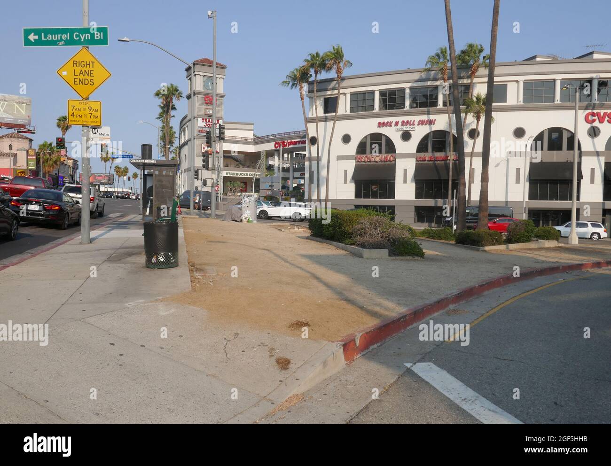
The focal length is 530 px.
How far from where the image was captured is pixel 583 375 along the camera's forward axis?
6125 mm

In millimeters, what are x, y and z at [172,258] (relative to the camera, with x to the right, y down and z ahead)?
(-2678, 517, 10648)

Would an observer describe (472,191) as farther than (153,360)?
Yes

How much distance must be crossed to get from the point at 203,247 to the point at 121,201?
2493 inches

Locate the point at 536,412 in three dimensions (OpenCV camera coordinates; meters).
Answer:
(2.19, 1.70, 5.02)

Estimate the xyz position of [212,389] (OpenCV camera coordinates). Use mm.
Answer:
(-924, 1547, 5227)

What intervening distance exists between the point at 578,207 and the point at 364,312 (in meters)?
41.2

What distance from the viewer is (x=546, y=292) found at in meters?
12.3

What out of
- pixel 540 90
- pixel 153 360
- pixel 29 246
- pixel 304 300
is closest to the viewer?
pixel 153 360

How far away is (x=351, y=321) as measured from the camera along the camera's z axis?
313 inches

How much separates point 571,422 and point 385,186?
149 feet

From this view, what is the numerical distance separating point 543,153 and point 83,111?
1550 inches

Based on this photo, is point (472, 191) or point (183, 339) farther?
point (472, 191)

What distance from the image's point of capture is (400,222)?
1856 cm

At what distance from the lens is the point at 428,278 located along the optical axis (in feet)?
42.0

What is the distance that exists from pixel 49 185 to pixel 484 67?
34.9m

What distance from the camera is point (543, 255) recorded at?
69.6ft

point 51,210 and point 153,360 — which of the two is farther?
point 51,210

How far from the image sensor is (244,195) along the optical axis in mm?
33625

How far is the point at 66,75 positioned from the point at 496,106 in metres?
38.3

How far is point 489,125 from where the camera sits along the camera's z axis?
25.4 meters

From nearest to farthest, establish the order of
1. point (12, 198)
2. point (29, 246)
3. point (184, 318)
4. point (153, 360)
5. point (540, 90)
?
point (153, 360) → point (184, 318) → point (29, 246) → point (12, 198) → point (540, 90)

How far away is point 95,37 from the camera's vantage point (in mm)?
13312
